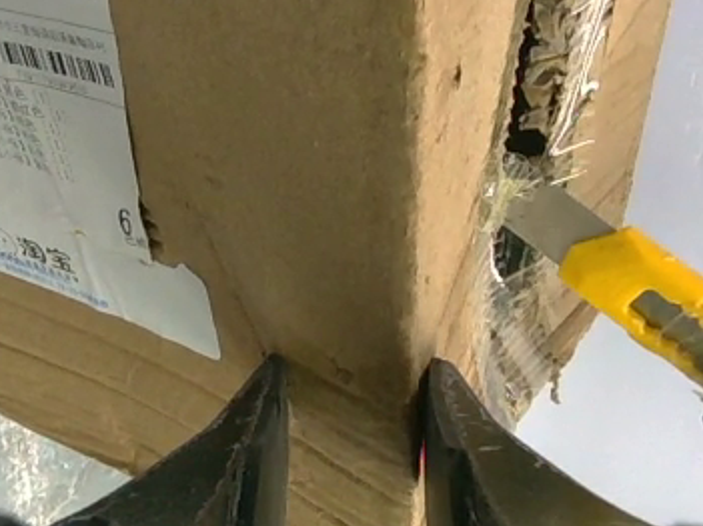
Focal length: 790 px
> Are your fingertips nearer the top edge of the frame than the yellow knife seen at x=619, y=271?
No.
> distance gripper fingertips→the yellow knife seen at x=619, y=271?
67 mm.
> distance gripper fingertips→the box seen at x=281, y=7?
74 mm.
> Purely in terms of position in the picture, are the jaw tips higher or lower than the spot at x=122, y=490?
Higher.
